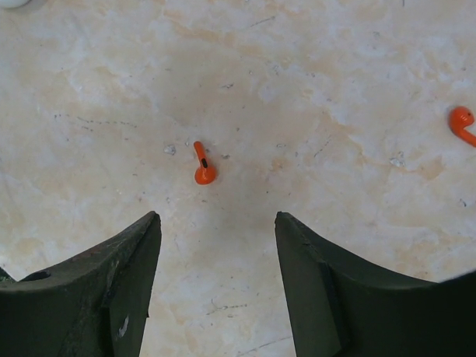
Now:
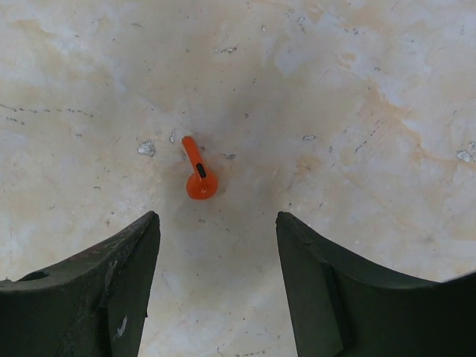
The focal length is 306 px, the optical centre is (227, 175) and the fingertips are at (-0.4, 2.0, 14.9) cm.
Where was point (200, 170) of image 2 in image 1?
[204, 163]
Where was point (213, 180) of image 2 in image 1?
[213, 172]
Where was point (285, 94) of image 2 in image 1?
[264, 115]
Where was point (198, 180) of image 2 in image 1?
[203, 171]
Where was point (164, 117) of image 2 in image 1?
[182, 129]
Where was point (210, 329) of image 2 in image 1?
[207, 284]
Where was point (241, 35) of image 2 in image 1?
[236, 76]
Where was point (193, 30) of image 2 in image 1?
[204, 73]
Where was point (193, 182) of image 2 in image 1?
[199, 172]
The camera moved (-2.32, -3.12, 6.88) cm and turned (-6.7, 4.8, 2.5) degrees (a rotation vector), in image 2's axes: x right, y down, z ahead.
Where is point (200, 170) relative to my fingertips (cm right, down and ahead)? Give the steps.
Same point in image 1: (204, 163)
Lens distortion: small
Without the rotation = (204, 163) rotated by (6.7, -4.8, -2.5) degrees = (176, 128)
Parallax in y = 128 − 170 = -42 px
Pixels from centre = 128 − 175 = -47 px
Depth = (focal length × move down − pixels from centre × move ahead) / parallax = (306 × (-3.12) − (-47) × 6.88) / (-42) = (-954.72 − (-323.36)) / (-42) = -631.36 / (-42) = 15.0 cm
Right of the camera = (x − centre x) × depth / focal length = (200 − 227) × 15.0 / 306 = -1.3 cm
Down from the camera = (y − centre y) × depth / focal length = (170 − 175) × 15.0 / 306 = -0.2 cm
Offset = (right, down, depth) − fingertips = (-1.3, -0.2, 15.0) − (-0.4, 2.0, 14.9) = (-0.9, -2.2, 0.1) cm
Is that point where the fingertips would close? no
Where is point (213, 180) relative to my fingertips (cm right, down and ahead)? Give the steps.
Same point in image 1: (213, 172)
Lens distortion: small
Without the rotation = (213, 172) rotated by (6.7, -4.8, -2.5) degrees = (186, 137)
Parallax in y = 137 − 180 = -43 px
Pixels from centre = 137 − 175 = -38 px
Depth = (focal length × move down − pixels from centre × move ahead) / parallax = (306 × (-3.12) − (-38) × 6.88) / (-43) = (-954.72 − (-261.44)) / (-43) = -693.28 / (-43) = 16.1 cm
Right of the camera = (x − centre x) × depth / focal length = (213 − 227) × 16.1 / 306 = -0.7 cm
Down from the camera = (y − centre y) × depth / focal length = (180 − 175) × 16.1 / 306 = 0.3 cm
Offset = (right, down, depth) − fingertips = (-0.7, 0.3, 16.1) − (-0.4, 2.0, 14.9) = (-0.3, -1.7, 1.2) cm
Is that point where the fingertips would close? no
